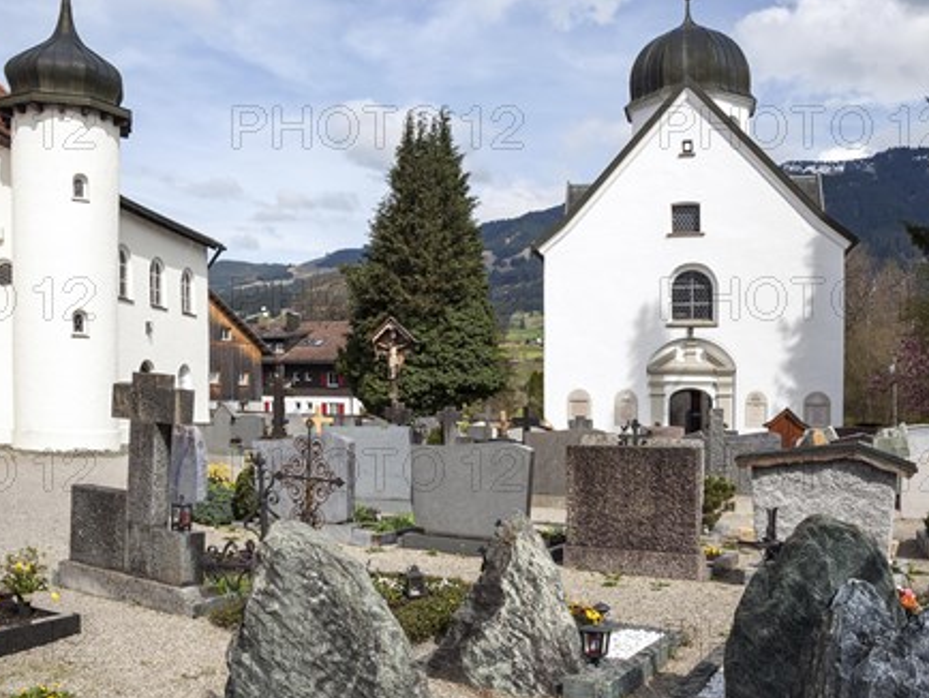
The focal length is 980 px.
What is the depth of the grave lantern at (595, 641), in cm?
646.9
